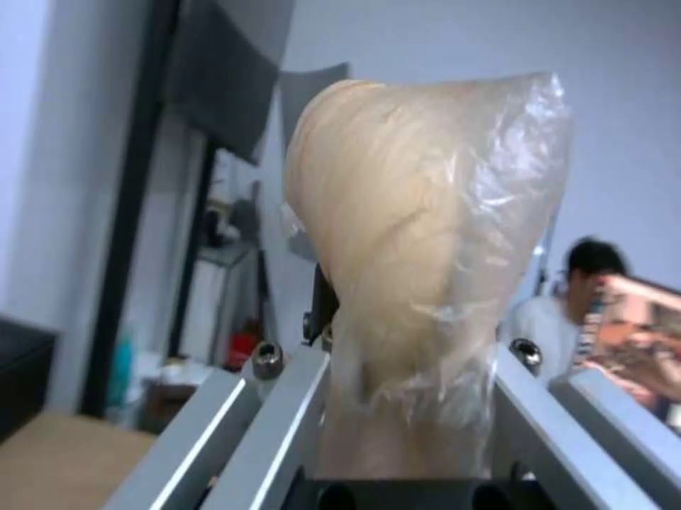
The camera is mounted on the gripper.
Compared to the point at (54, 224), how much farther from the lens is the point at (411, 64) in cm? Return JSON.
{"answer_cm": 222.7}
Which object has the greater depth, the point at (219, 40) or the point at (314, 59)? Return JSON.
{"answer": "point at (314, 59)"}
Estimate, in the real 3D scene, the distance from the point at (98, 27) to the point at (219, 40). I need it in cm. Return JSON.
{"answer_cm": 24.3}
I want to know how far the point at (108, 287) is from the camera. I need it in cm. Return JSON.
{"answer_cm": 69.1}
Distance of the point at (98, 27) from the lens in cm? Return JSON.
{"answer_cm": 60.9}
